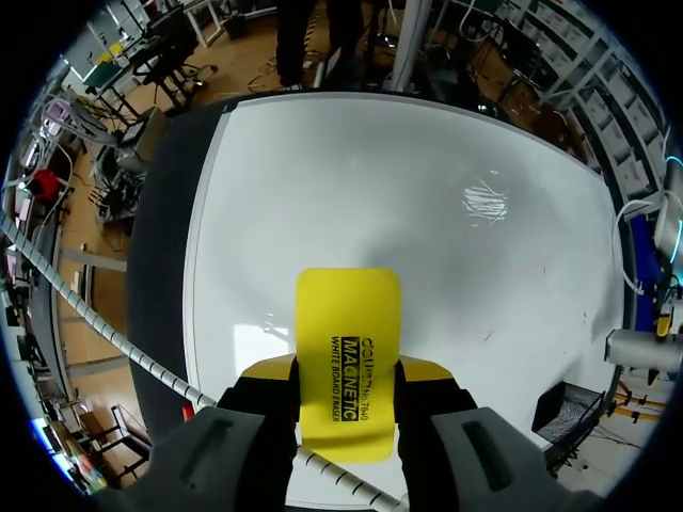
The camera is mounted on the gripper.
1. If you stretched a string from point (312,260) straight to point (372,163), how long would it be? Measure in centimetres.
12.4 centimetres
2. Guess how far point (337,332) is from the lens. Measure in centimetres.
9.1 centimetres
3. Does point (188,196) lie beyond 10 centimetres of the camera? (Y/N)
Y
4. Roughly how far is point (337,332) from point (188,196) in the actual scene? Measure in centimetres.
26.4 centimetres
